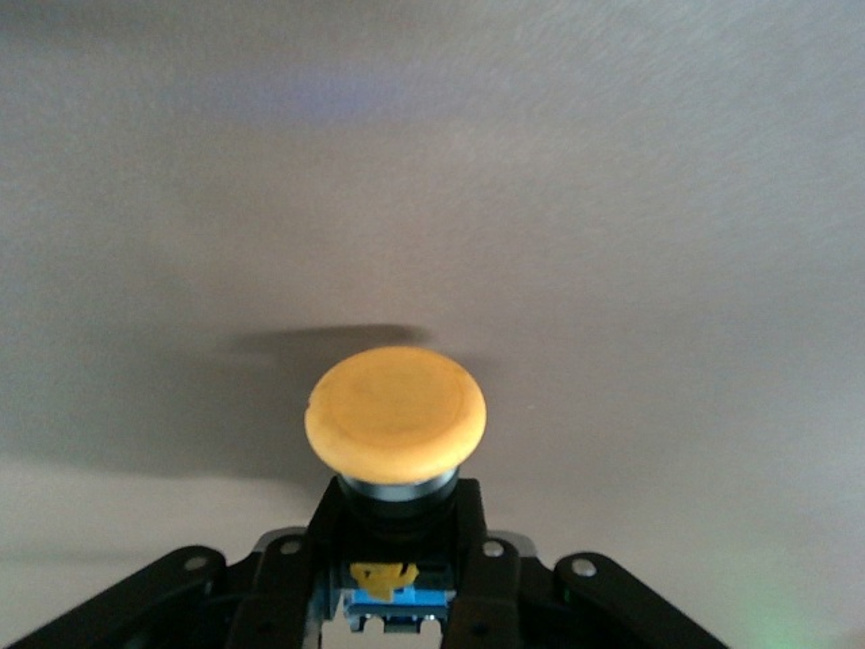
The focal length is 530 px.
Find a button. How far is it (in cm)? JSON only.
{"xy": [395, 414], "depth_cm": 11.2}
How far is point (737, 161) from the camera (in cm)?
11.7
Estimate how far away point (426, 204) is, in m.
0.12
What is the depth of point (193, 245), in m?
0.12
